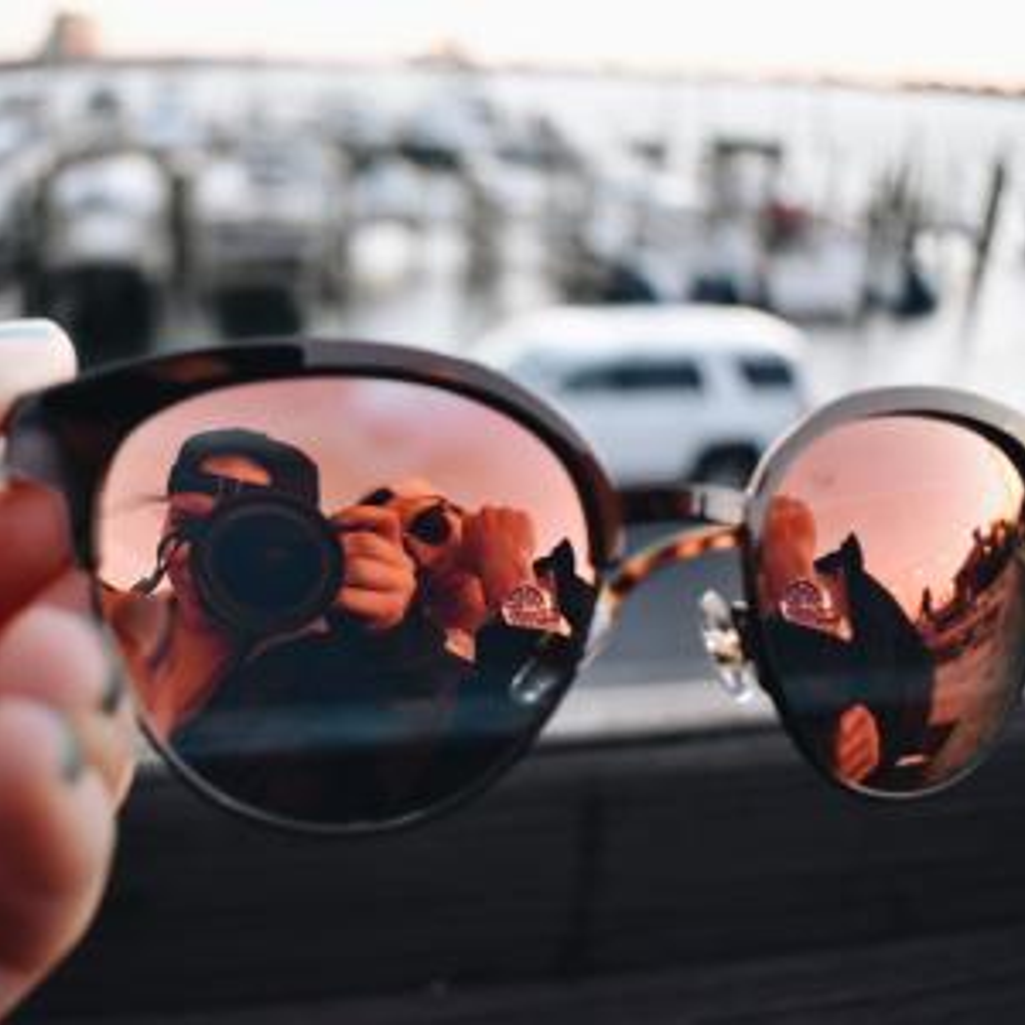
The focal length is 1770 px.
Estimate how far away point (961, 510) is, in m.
0.228
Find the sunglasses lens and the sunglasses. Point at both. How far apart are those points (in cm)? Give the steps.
Sunglasses lens: pixel (343, 596), depth ≈ 19.7 cm
Sunglasses: pixel (531, 568), depth ≈ 20.4 cm
Offset across the image ≈ 2.2 cm
Depth offset = 20.4 - 19.7 = 0.7 cm
Total distance = √(offset across the image² + depth offset²) = √(2.2² + 0.7²) = 2.3 cm
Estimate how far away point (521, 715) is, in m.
0.203
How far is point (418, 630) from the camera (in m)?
0.204
